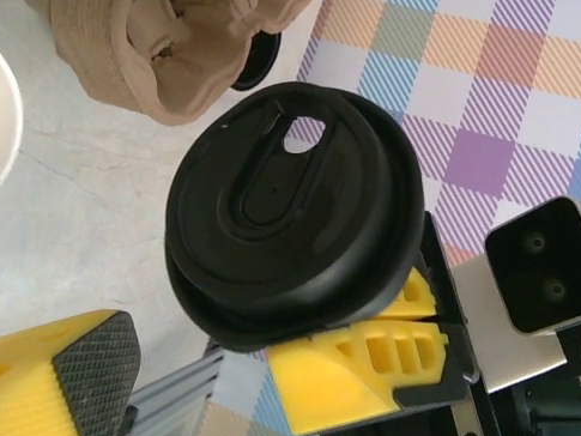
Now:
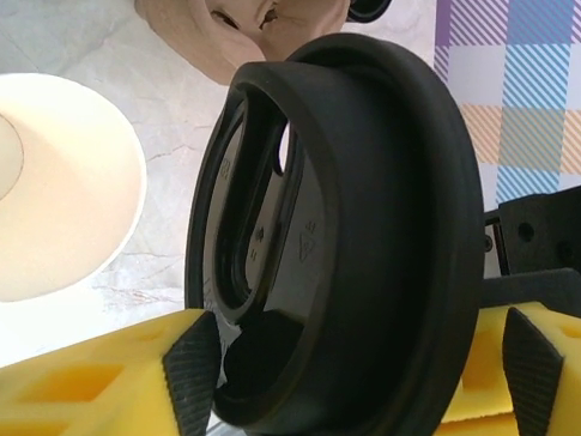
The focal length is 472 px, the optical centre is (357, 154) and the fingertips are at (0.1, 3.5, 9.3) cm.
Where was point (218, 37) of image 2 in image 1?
[126, 53]
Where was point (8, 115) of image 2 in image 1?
out of view
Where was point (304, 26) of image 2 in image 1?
[197, 73]
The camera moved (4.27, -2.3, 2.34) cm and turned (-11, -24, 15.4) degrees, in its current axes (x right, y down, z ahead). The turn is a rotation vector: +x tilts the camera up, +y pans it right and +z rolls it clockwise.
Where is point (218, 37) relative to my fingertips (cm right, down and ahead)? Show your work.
In image 1: (126, 53)
Lens distortion: small
Without the rotation = (126, 53) rotated by (11, 24, -15.4) degrees = (305, 7)
Shift in x = 305 − 218 = 87 px
Pixels from centre = 305 − 357 = -52 px
Depth = (focal length × move right − pixels from centre × move ahead) / shift = (472 × 4.27 − (-52) × 2.34) / 87 = (2015.44 − (-121.68)) / 87 = 2137.12 / 87 = 24.6 cm
Right of the camera = (x − centre x) × depth / focal length = (218 − 357) × 24.6 / 472 = -7.2 cm
Down from the camera = (y − centre y) × depth / focal length = (37 − 154) × 24.6 / 472 = -6.1 cm
Offset = (right, down, depth) − fingertips = (-7.2, -6.1, 24.6) − (0.1, 3.5, 9.3) = (-7.3, -9.6, 15.3) cm
Would closing now pinch that exact spot? no
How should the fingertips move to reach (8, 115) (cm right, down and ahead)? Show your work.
In image 1: out of view, so can't triangulate
Estimated depth ≈ 24.8 cm
Right of the camera ≈ -18.6 cm
Down from the camera ≈ -2.1 cm
Offset = (right, down, depth) − fingertips = (-18.6, -2.1, 24.8) − (0.1, 3.5, 9.3) = (-18.7, -5.6, 15.5) cm
Would closing now pinch that exact spot? no
